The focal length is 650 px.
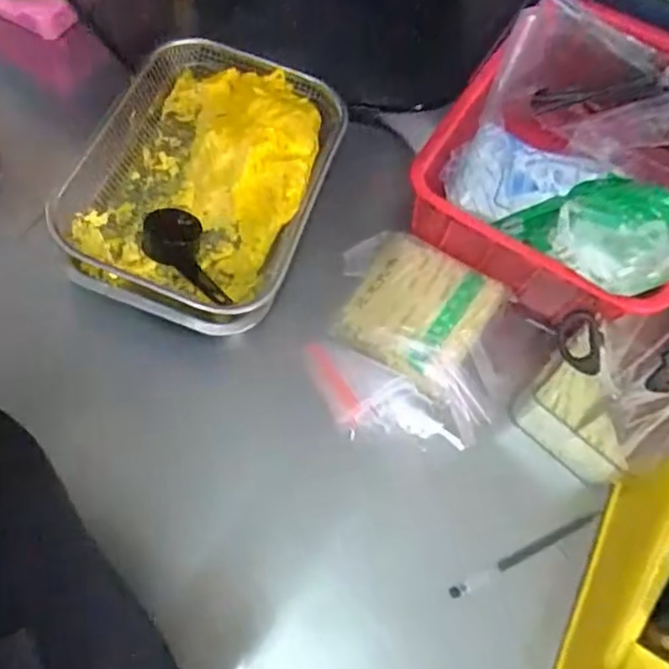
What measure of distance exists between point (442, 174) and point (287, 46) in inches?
15.98

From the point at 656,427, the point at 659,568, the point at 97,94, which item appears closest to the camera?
the point at 659,568

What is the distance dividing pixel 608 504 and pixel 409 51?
2.098 feet

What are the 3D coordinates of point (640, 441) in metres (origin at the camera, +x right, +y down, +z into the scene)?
(0.241, 0.084, 0.578)

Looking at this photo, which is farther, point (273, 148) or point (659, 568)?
point (273, 148)

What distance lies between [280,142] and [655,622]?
1.576ft

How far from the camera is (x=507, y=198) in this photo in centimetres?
66.2

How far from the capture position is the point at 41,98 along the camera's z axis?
0.960m

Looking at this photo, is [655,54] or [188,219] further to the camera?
[655,54]

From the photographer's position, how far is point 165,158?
0.646 meters

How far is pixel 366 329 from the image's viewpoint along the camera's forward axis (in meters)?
0.585

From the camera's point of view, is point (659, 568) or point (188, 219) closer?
point (659, 568)

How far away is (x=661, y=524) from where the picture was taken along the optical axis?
1.675ft

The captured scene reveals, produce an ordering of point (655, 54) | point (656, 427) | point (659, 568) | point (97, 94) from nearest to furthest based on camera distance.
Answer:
point (659, 568)
point (656, 427)
point (655, 54)
point (97, 94)

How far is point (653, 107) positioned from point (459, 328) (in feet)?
1.008

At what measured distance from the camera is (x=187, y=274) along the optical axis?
59.9 centimetres

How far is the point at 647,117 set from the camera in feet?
2.247

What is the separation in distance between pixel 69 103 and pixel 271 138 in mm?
527

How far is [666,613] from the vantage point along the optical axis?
0.474 meters

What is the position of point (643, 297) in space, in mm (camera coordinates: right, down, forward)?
(229, -30, 539)

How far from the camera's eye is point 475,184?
66.5cm

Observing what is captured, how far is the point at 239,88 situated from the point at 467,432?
1.342 ft

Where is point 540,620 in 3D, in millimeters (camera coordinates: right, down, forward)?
(171, 243, 608)
